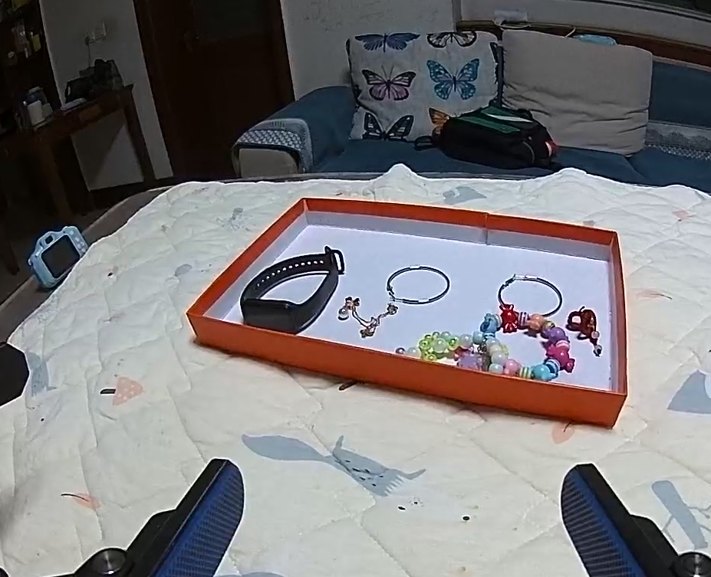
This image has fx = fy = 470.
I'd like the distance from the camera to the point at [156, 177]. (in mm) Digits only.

2685

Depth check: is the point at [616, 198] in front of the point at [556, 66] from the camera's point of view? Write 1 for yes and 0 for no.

1

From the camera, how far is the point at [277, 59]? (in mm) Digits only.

2096

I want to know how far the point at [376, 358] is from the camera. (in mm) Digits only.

277

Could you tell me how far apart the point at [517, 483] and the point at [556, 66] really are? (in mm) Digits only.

1799

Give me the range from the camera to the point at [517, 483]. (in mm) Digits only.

217

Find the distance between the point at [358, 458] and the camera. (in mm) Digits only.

248

